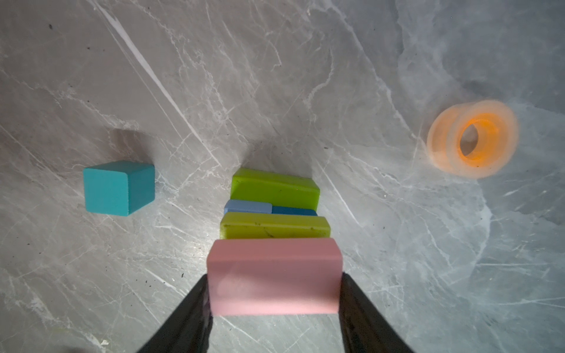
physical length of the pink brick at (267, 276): 0.059 metres.
